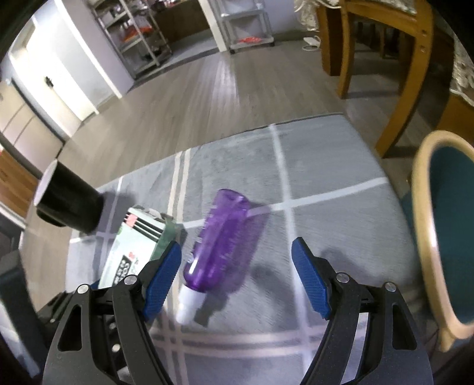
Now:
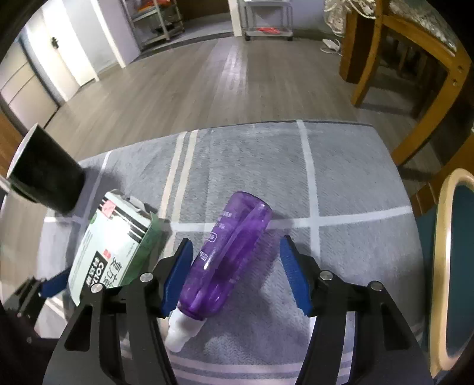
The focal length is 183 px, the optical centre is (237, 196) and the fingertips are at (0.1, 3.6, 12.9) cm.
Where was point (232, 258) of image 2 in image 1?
[221, 242]
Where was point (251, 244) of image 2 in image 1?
[235, 228]
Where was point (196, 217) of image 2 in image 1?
[195, 215]
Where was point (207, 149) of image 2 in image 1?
[199, 162]
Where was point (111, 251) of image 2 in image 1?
[135, 253]
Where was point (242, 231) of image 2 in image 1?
[226, 220]
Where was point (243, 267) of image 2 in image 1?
[232, 248]
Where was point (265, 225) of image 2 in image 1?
[245, 212]
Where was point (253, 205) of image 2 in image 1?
[233, 198]
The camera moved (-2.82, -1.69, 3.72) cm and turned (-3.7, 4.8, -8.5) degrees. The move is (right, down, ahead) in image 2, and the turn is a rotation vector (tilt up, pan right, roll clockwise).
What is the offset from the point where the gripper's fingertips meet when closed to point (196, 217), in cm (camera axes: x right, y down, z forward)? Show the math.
In image 1: (195, 215)
Lens distortion: small
With the camera's turn undone = (195, 215) rotated by (3.7, -4.8, 8.5) degrees = (177, 196)
Parallax in y = 196 - 217 = -21 px
Pixels from centre = 196 - 196 = 0 px
Depth = (focal length * move down - pixels from centre * move ahead) / parallax = (183 * (-1.69) - 0 * 3.72) / (-21) = (-309.27 - 0) / (-21) = -309.27 / (-21) = 14.7 cm
Right of the camera = (x - centre x) * depth / focal length = (196 - 237) * 14.7 / 183 = -3.3 cm
Down from the camera = (y - centre y) * depth / focal length = (217 - 196) * 14.7 / 183 = 1.7 cm
Offset = (right, down, depth) - fingertips = (-3.3, 1.7, 14.7) - (0.1, 3.6, 12.9) = (-3.4, -1.9, 1.8) cm
Between the fingers? no
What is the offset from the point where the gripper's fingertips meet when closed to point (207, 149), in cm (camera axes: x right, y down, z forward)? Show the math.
In image 1: (199, 162)
Lens distortion: small
With the camera's turn undone = (199, 162) rotated by (3.7, -4.8, 8.5) degrees = (189, 142)
Parallax in x = 189 - 207 = -18 px
Pixels from centre = 189 - 237 = -48 px
Depth = (focal length * move right - pixels from centre * move ahead) / parallax = (183 * (-2.82) - (-48) * 3.72) / (-18) = (-516.06 - (-178.56)) / (-18) = -337.5 / (-18) = 18.8 cm
Right of the camera: about -3.2 cm
Down from the camera: about -4.9 cm
Offset = (right, down, depth) - fingertips = (-3.2, -4.9, 18.8) - (0.1, 3.6, 12.9) = (-3.3, -8.5, 5.9) cm
Between the fingers? no
